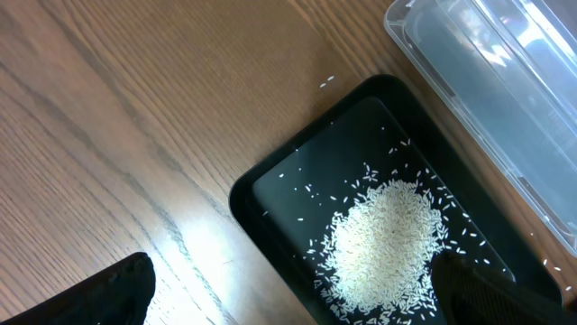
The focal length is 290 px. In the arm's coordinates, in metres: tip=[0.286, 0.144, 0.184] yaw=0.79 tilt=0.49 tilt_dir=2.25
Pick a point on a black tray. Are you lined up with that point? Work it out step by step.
Black tray: pixel (377, 117)
Where the gripper would land: (277, 204)
Error right in the image ~ 0.097 m
Error up in the image ~ 0.086 m
Image right, in the arm's axes = (cos(yaw), sin(yaw)) = (cos(0.79), sin(0.79)) = (0.704, 0.710)
Image up, in the arm's axes = (-sin(yaw), cos(yaw)) = (-0.710, 0.704)
Move = error right * image right + error up * image up = 0.097 * (0.704, 0.710) + 0.086 * (-0.710, 0.704) = (0.007, 0.129) m
New position = tip + move = (0.286, 0.144) + (0.007, 0.129) = (0.293, 0.273) m
Distance to move = sqrt(0.007**2 + 0.129**2) = 0.129 m
Lined up (within 0.02 m)? 0.129 >= 0.02, so no
